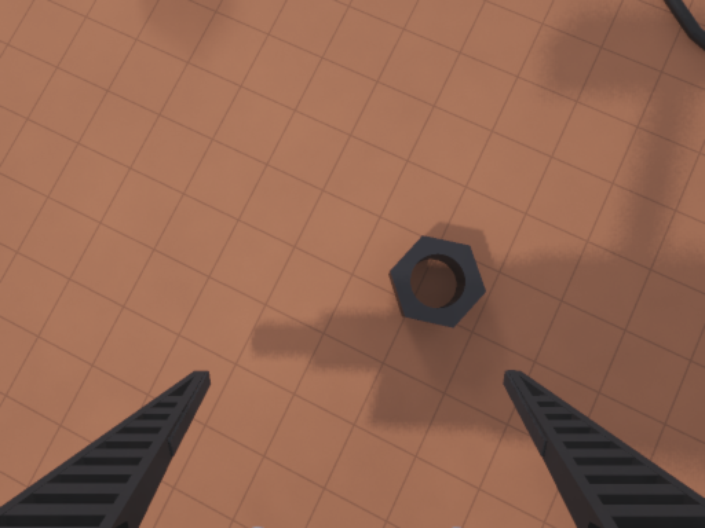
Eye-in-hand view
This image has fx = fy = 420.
What's the camera's distance to the nut located at (460, 270)?
(1) 16 cm
(2) 8 cm
Answer: (1) 16 cm
Can you tell how far pixel (442, 264) is from the camera?
(1) 8 cm
(2) 4 cm
(3) 38 cm
(4) 18 cm
Answer: (4) 18 cm
how far away is pixel (669, 299) from the camera in this shot
(1) 17 cm
(2) 8 cm
(3) 12 cm
(4) 25 cm
Answer: (1) 17 cm
Camera-to-pixel (300, 311) range?
(1) 11 cm
(2) 18 cm
Answer: (2) 18 cm
